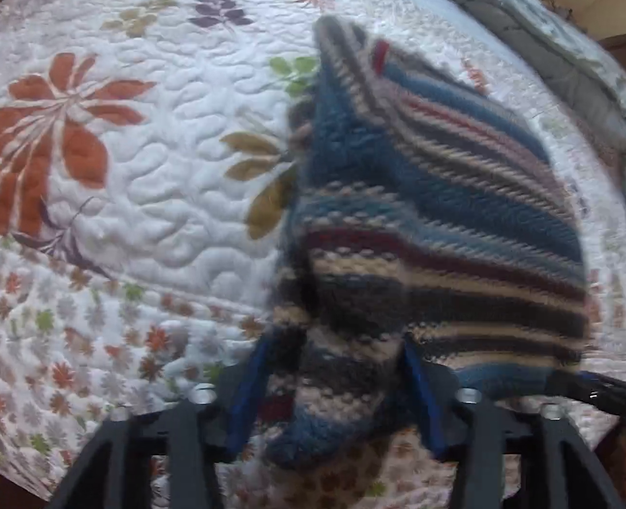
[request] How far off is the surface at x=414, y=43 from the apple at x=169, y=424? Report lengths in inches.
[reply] No apple in view, so I can't say.
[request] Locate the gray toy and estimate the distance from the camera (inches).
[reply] No gray toy in view, so I can't say.
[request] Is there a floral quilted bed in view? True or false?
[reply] True.
